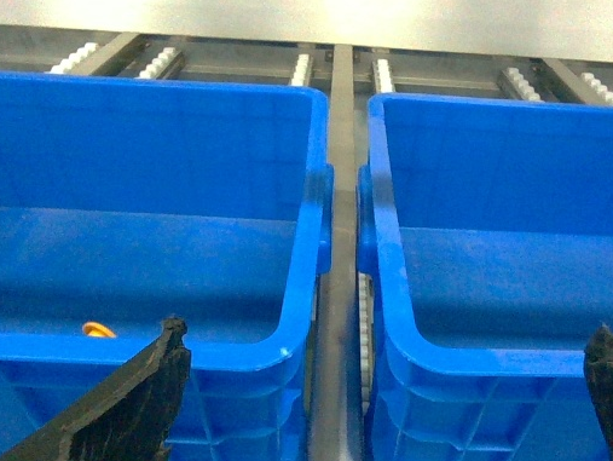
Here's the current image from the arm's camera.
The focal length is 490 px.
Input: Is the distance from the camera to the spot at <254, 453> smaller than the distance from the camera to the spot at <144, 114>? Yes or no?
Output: Yes.
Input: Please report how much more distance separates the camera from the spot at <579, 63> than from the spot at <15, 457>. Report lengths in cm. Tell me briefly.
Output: The extra depth of the spot at <579, 63> over the spot at <15, 457> is 95.6 cm.
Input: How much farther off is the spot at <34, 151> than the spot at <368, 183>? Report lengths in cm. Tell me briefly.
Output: In this image, the spot at <34, 151> is behind the spot at <368, 183> by roughly 14.5 cm.
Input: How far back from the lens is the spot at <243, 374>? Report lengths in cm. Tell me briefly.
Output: Looking through the camera, the spot at <243, 374> is about 21.8 cm away.
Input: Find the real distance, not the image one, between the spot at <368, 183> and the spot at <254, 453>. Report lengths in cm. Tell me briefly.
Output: Taking depth into account, the spot at <368, 183> and the spot at <254, 453> are 20.8 cm apart.
